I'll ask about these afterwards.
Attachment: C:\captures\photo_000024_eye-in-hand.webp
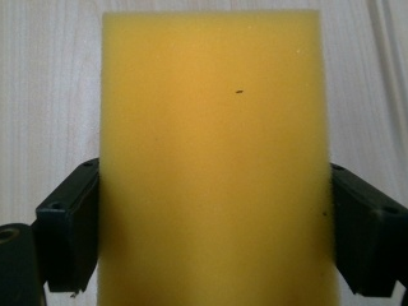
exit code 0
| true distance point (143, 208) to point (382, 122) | 13 cm. |
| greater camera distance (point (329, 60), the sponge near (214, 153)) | Point (329, 60). |
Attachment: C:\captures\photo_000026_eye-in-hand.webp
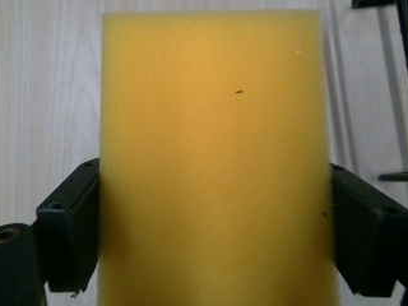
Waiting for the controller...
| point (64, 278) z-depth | 7 cm. |
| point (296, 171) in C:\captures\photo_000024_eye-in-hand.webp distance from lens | 8 cm. |
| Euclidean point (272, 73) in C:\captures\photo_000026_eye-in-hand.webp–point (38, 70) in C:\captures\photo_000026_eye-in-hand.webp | 16 cm. |
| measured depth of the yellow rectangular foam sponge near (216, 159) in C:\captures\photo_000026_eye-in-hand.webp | 8 cm. |
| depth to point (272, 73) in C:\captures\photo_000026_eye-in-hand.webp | 8 cm. |
